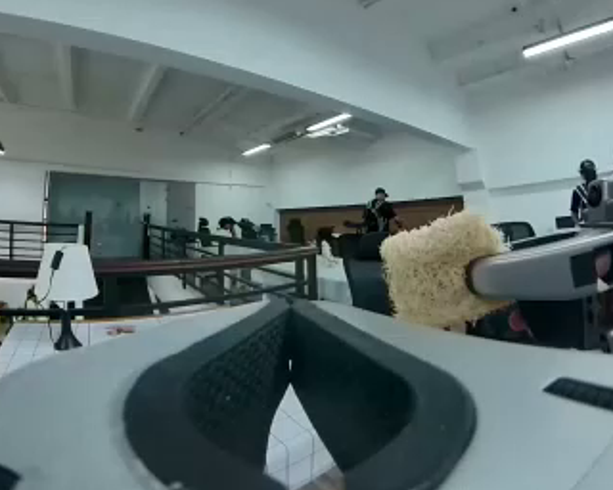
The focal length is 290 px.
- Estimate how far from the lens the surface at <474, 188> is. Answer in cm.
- About 437.0 cm
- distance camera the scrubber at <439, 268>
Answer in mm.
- About 191 mm
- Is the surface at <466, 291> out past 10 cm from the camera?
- Yes
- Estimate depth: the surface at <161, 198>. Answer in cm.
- About 634.2 cm
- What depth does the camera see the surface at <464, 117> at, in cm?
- About 394.7 cm
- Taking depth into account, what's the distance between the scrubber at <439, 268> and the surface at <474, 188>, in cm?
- About 502.7 cm
